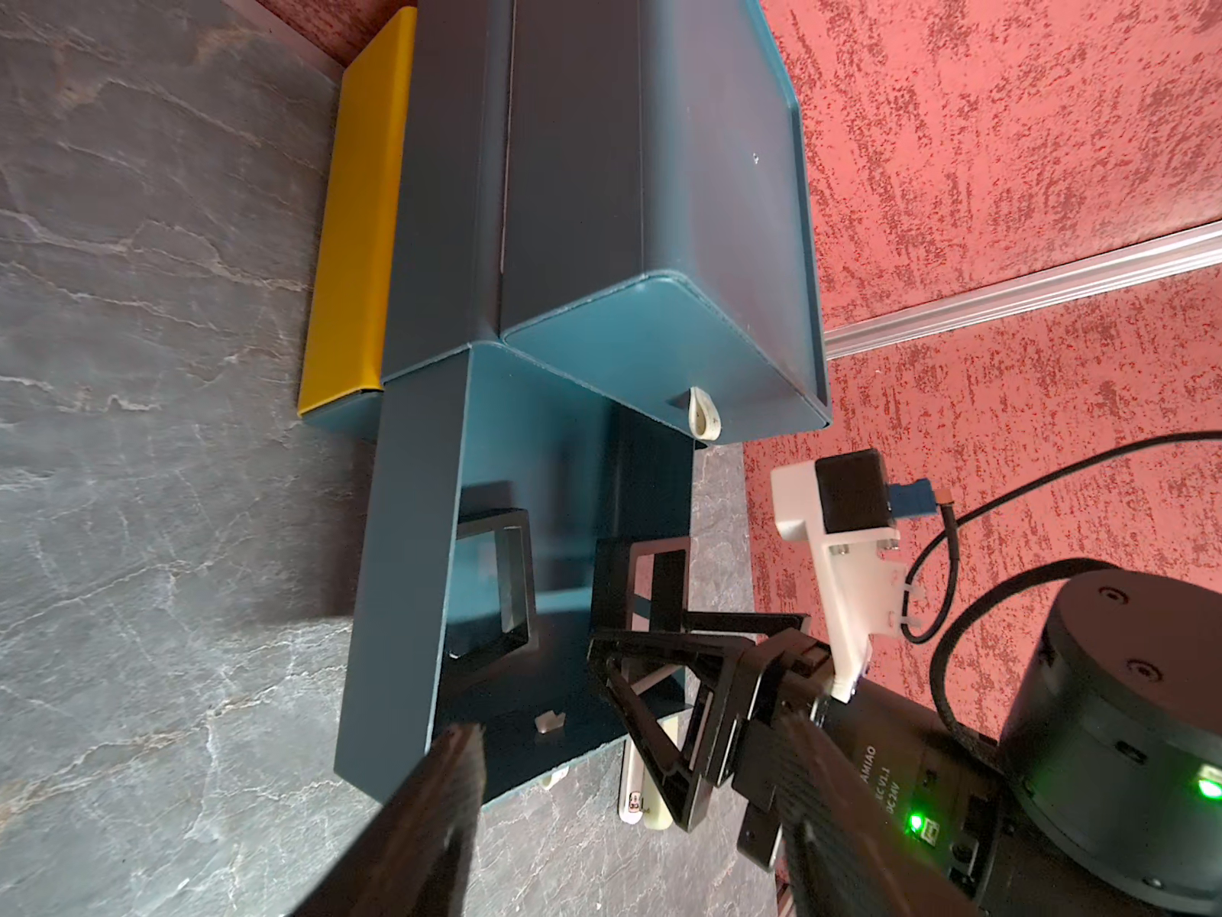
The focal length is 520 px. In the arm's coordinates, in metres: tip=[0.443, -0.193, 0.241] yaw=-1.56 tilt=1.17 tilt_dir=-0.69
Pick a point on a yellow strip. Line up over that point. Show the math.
Yellow strip: at (357, 234)
Spot straight below the gripper: (174, 682)
Gap right in the image ≈ 0.013 m
Gap up in the image ≈ 0.195 m
Image right, in the arm's axes = (cos(yaw), sin(yaw)) = (cos(-1.56), sin(-1.56)) = (0.011, -1.000)
Image up, in the arm's axes = (-sin(yaw), cos(yaw)) = (1.000, 0.011)
Move = gap right × image right + gap up × image up = 0.013 × (0.011, -1.000) + 0.195 × (1.000, 0.011) = (0.195, -0.011) m
Goal = tip + move = (0.443, -0.193) + (0.195, -0.011) = (0.638, -0.204) m
Length of the move = √(0.195² + (-0.011)²) = 0.195 m
Lined up to begin with (within 0.02 m)? 0.195 ≥ 0.02, so no
